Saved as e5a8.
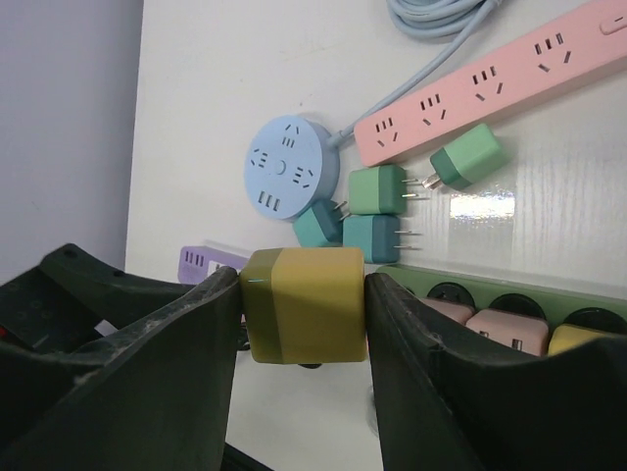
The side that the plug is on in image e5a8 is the right.
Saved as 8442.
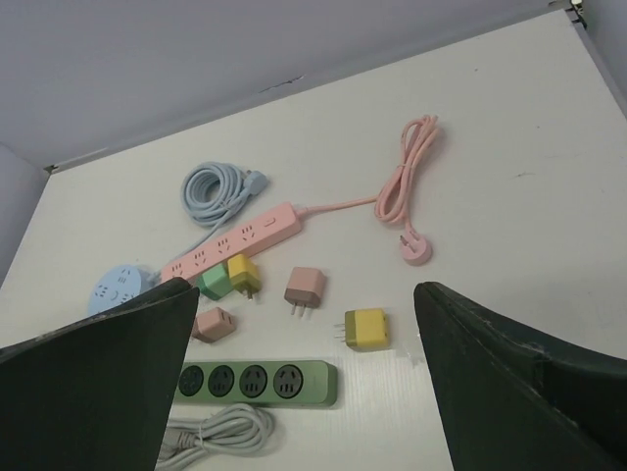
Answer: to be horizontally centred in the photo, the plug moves left.
